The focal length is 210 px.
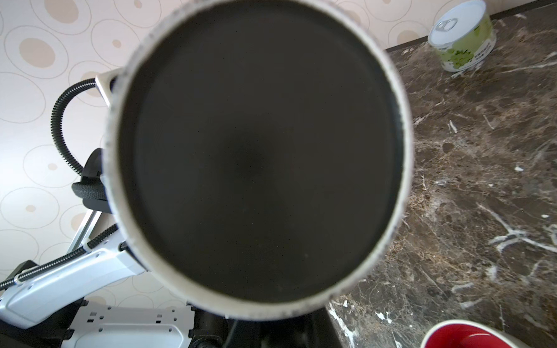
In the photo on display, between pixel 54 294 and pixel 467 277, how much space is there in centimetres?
53.0

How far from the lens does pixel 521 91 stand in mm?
274

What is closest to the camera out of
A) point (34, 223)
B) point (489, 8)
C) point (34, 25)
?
point (489, 8)

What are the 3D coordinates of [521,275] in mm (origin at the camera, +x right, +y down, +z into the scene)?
(255, 100, 216)

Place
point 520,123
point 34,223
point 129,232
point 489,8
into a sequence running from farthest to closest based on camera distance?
point 34,223
point 489,8
point 520,123
point 129,232

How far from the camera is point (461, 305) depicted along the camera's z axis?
24.4 centimetres

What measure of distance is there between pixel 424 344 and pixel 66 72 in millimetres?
816

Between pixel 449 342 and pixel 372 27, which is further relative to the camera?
pixel 372 27

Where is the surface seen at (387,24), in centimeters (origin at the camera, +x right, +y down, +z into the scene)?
(26.8, -34.4, 50.2)

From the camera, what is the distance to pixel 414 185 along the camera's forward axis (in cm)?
34.1

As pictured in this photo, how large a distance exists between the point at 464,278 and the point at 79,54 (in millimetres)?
853

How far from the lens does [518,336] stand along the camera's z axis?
204 mm

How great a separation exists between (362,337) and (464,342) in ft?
0.435

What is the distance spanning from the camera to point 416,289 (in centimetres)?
28.6

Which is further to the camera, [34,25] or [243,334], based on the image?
[34,25]

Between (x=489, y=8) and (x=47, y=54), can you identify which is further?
(x=47, y=54)

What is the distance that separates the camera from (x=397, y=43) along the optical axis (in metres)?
0.529

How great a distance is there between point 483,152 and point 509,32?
0.198m

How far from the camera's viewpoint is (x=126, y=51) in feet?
1.811

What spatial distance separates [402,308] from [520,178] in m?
0.210

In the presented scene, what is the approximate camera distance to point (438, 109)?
0.358 metres

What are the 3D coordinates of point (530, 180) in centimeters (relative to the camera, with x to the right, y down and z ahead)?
(29.3, 0.7, 23.6)

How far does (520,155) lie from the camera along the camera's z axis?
25.1 centimetres
